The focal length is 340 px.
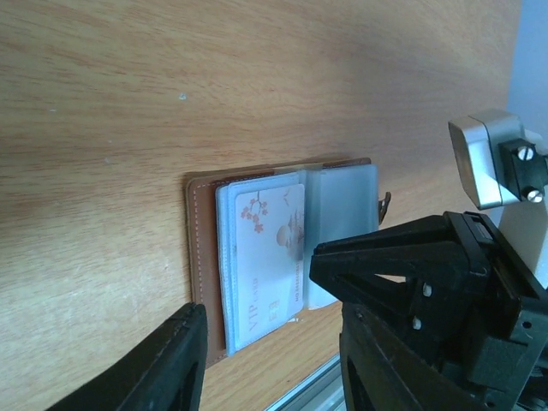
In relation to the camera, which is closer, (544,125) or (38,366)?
(38,366)

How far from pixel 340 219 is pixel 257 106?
94 millimetres

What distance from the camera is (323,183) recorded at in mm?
213

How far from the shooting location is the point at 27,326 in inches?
4.74

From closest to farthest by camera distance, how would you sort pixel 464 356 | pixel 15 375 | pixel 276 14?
pixel 15 375, pixel 464 356, pixel 276 14

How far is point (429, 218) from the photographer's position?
7.84 inches

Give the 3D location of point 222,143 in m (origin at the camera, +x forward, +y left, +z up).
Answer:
(0.169, 0.025, 0.030)

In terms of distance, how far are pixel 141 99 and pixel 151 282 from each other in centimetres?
8.1

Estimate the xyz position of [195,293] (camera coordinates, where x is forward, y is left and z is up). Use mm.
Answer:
(165, 37, -44)

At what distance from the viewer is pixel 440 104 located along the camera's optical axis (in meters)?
0.368

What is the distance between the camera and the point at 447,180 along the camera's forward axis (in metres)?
0.421

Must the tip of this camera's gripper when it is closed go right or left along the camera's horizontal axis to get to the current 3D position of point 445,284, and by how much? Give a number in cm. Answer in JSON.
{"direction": "right", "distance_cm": 8.1}

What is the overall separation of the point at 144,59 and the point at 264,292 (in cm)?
13.3

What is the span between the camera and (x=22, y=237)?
0.377 ft

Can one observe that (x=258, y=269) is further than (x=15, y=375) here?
Yes

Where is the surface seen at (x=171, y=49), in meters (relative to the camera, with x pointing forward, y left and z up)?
(0.143, 0.043, 0.066)

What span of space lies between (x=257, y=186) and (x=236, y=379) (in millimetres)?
120

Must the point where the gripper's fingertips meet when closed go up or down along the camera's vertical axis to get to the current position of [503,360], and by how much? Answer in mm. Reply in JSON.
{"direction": "down", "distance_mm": 32}

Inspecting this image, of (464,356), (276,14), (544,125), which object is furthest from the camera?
(544,125)

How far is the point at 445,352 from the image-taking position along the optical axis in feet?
0.531

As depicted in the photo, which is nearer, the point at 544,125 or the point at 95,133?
the point at 95,133

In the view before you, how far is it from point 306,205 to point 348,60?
109 mm

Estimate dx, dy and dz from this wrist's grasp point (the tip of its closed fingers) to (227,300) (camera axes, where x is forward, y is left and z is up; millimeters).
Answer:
(77, 23, -16)

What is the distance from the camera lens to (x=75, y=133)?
12.2 cm

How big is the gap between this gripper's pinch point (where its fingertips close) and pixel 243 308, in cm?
9.3

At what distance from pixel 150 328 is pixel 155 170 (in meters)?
0.073

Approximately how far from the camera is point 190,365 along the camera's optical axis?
0.282 ft
